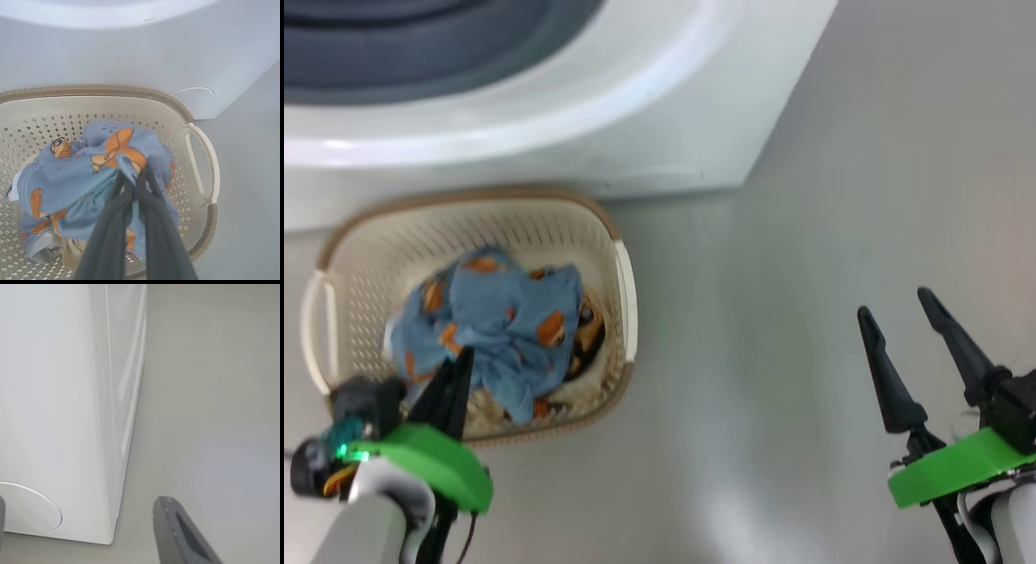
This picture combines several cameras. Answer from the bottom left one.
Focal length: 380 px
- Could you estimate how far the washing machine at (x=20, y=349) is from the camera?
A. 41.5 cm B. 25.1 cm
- B.
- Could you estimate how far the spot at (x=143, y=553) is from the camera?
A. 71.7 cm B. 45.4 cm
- B.
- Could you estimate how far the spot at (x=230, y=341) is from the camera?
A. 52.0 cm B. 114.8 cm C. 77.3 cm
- C.
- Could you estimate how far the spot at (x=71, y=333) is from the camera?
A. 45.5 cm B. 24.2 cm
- B.
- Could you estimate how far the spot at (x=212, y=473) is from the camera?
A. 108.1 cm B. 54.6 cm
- B.
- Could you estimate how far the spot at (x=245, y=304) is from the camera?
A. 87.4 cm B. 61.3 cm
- A.
